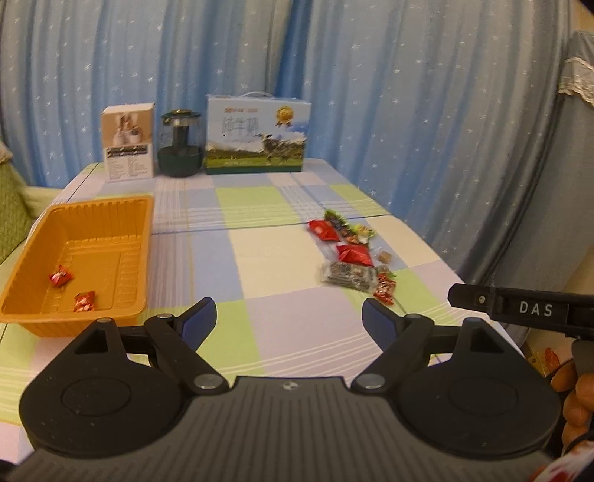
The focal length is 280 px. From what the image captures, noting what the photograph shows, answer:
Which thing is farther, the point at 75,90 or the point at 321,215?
the point at 75,90

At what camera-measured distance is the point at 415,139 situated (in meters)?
0.948

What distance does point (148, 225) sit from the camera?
36.1 cm

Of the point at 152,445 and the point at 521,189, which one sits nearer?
the point at 152,445

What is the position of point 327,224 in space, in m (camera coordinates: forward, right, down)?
(0.510, 0.069, -0.019)

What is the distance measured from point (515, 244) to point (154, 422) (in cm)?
147.8

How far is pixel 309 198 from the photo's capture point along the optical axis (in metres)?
0.639

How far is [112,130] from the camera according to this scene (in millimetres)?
534

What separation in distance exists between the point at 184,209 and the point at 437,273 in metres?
0.506

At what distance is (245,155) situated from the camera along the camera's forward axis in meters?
0.701

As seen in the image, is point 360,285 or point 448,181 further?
point 448,181

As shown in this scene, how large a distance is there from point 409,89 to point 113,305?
1031 mm

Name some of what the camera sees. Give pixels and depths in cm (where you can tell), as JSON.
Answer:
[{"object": "table", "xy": [260, 259], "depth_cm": 43.7}, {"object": "orange tray", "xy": [33, 245]}]

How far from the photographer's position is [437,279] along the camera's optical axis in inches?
17.47

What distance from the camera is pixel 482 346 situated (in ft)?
0.238

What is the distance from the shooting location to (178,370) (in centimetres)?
6.2

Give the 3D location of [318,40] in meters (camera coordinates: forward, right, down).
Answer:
(0.716, 0.091, -0.612)

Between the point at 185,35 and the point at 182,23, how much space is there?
47 mm
